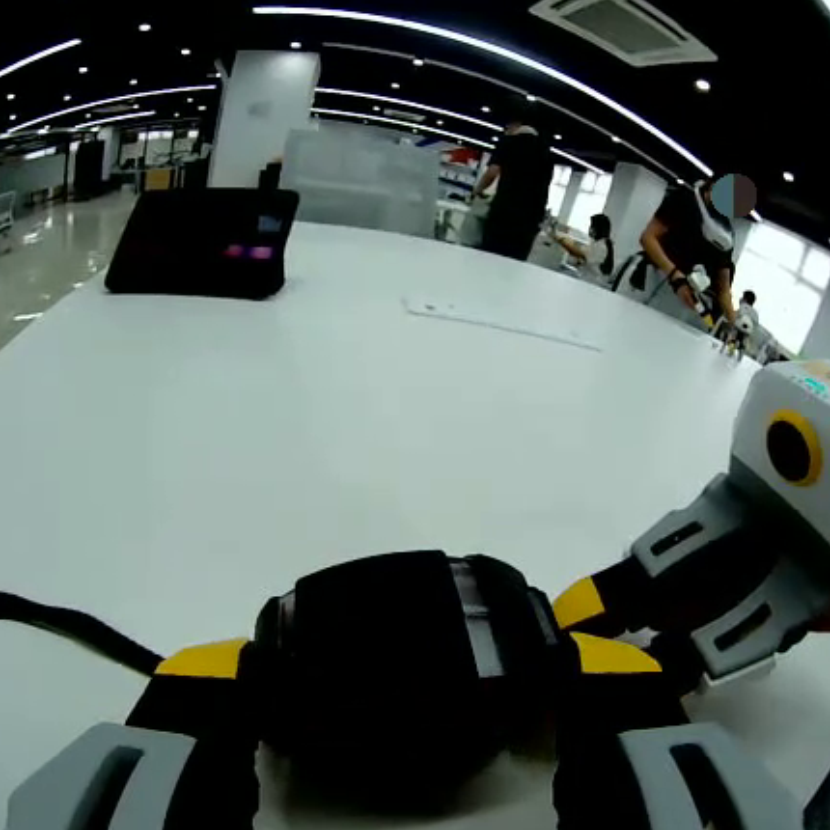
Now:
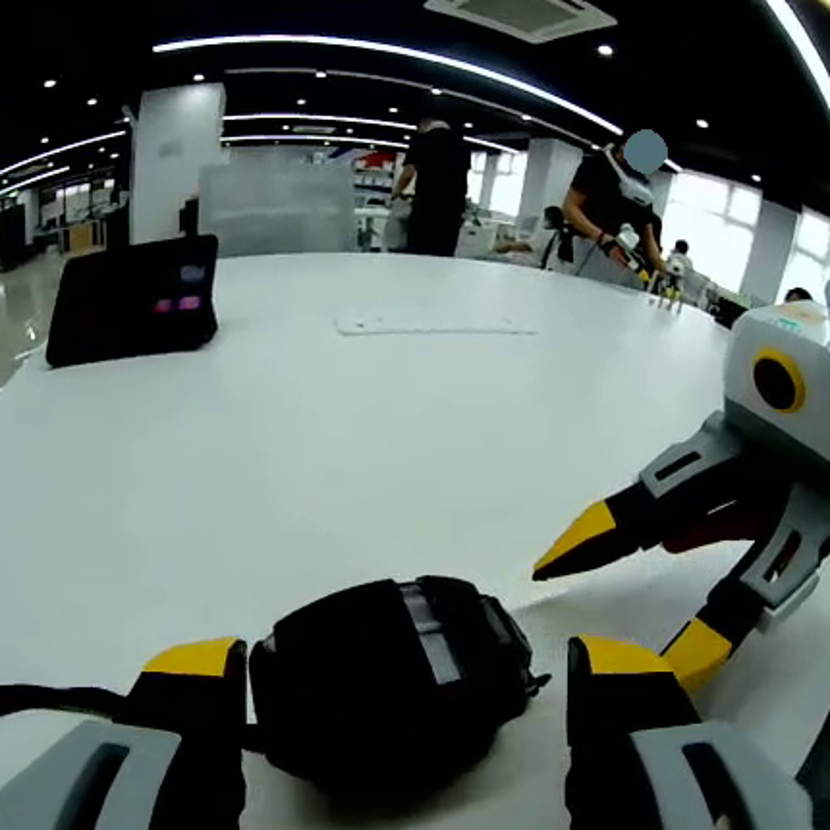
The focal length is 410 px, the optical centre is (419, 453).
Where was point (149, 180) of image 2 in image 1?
[233, 137]
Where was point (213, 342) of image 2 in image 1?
[278, 296]
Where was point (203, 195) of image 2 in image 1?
[287, 158]
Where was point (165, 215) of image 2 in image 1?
[245, 173]
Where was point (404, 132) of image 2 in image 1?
[492, 132]
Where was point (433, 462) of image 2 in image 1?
[484, 454]
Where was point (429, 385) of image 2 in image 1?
[490, 378]
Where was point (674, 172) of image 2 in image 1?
[754, 222]
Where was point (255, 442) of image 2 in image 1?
[306, 400]
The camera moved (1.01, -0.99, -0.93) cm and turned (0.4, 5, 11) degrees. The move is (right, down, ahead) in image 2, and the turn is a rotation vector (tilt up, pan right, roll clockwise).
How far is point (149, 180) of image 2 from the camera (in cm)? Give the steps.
In image 1: (233, 137)
Lens distortion: too large to triangulate
Estimated depth ≈ 325.4 cm
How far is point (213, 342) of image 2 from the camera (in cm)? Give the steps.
In image 1: (278, 296)
Lens distortion: too large to triangulate
Estimated depth ≈ 41.7 cm
